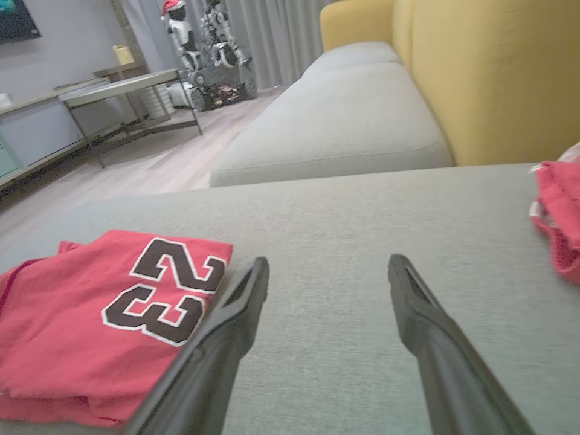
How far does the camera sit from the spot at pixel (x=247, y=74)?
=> 336.2 centimeters
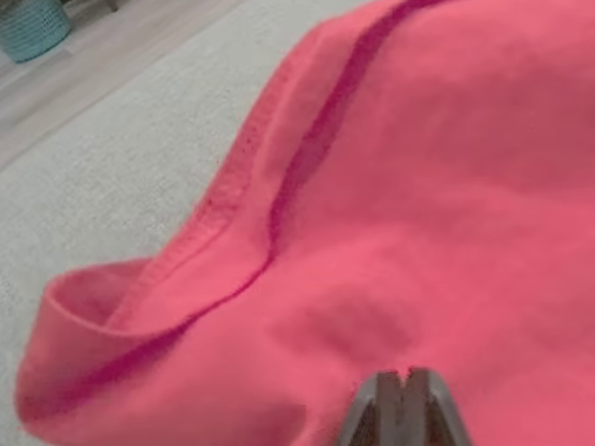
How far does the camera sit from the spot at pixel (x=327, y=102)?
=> 12.8 centimeters
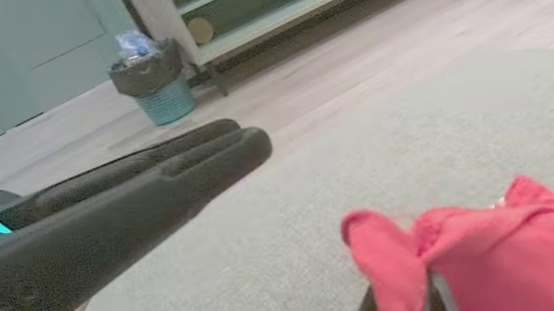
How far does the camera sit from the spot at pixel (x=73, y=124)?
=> 272.9 centimeters
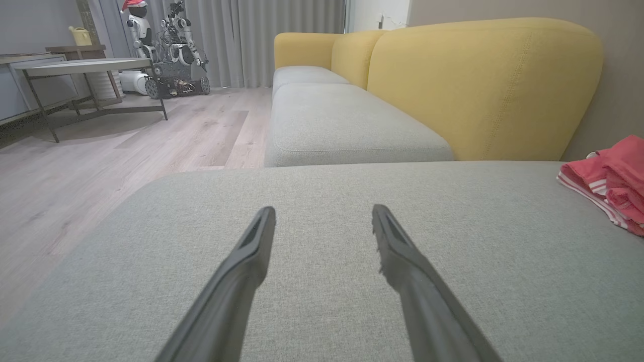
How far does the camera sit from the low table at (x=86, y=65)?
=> 146.2 centimeters
